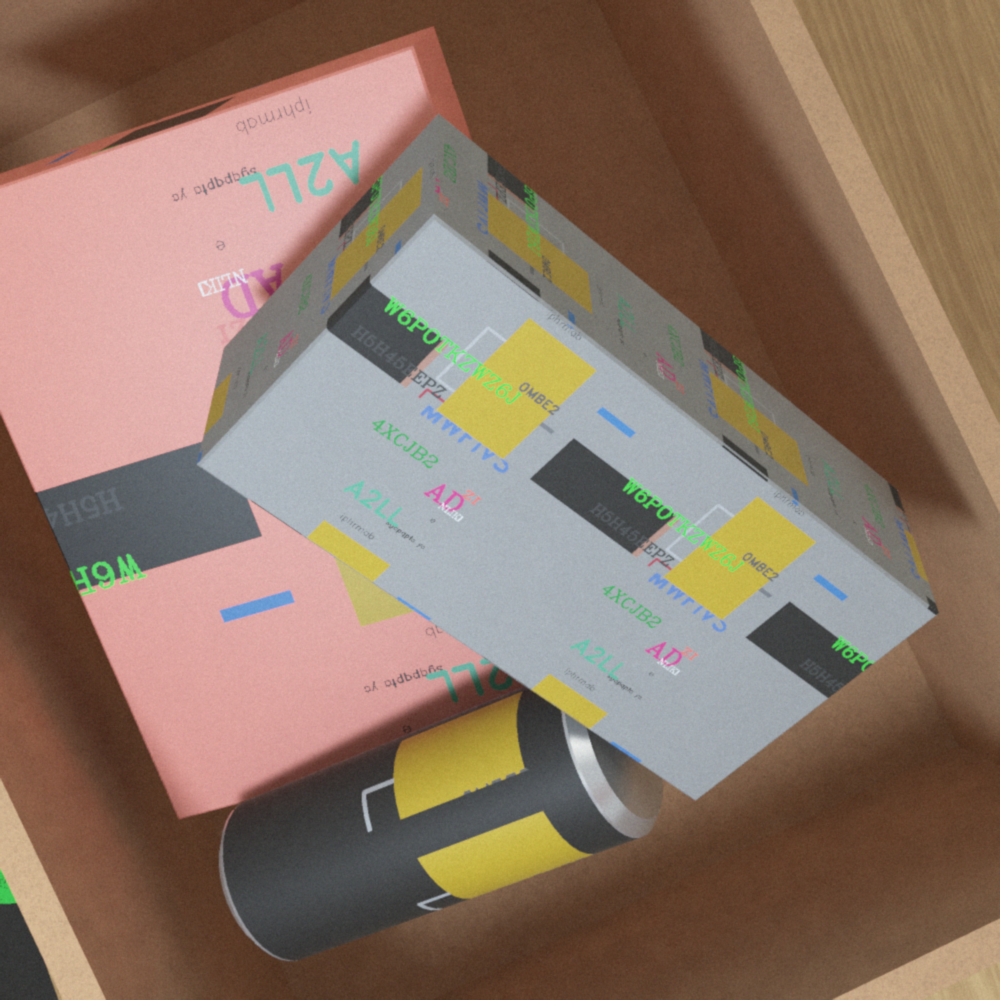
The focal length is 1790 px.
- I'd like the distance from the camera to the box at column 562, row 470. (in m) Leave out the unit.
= 0.447
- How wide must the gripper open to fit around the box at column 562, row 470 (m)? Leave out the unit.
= 0.107
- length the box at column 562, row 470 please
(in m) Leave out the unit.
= 0.185
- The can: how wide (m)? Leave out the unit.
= 0.052
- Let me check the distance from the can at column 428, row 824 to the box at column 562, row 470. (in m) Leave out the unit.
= 0.129
